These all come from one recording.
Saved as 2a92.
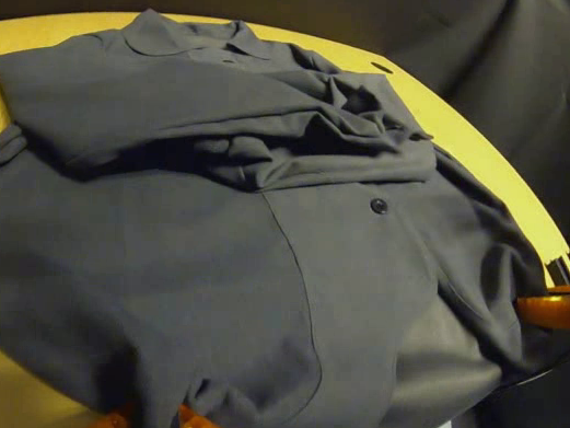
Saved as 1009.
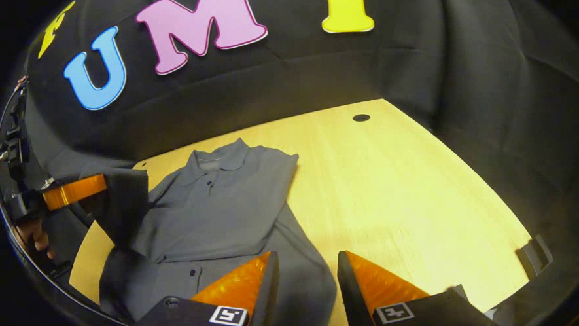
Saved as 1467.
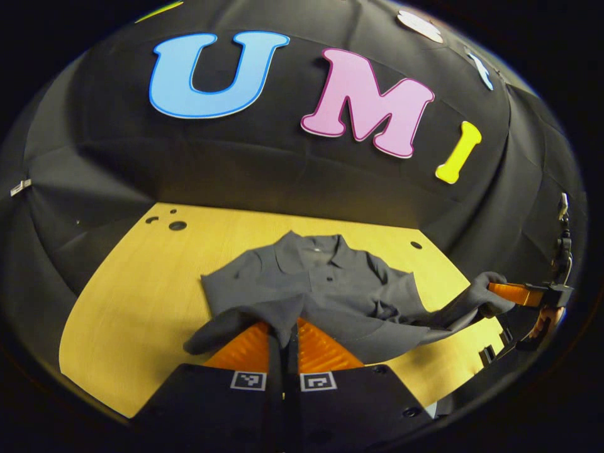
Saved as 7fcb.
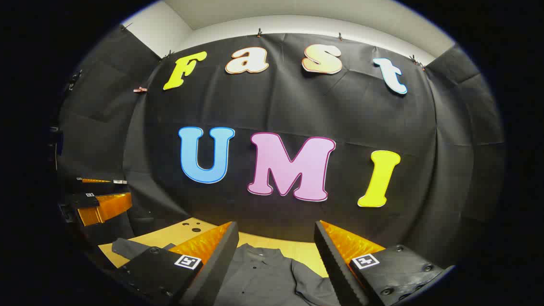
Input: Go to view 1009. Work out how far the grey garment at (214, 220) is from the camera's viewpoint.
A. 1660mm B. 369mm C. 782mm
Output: B.
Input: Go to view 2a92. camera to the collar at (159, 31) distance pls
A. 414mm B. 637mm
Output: A.
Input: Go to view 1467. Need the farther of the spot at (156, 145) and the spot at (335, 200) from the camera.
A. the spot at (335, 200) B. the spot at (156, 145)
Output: A.
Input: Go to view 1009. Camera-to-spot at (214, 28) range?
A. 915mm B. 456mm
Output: B.
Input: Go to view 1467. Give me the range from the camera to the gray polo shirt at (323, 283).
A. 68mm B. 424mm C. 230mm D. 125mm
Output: B.
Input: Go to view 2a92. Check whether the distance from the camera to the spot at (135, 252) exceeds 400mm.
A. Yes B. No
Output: B.
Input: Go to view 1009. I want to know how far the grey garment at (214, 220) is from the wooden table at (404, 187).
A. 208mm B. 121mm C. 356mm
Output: C.
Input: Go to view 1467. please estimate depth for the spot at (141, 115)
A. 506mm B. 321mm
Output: B.
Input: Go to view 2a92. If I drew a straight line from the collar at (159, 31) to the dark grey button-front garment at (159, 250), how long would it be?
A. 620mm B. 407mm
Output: B.
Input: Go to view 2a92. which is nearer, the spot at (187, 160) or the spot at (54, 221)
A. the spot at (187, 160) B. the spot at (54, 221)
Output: B.
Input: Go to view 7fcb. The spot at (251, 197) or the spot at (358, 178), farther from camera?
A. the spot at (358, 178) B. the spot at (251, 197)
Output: B.
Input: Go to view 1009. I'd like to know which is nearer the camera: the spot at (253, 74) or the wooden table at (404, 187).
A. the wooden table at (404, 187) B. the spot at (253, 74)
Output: A.
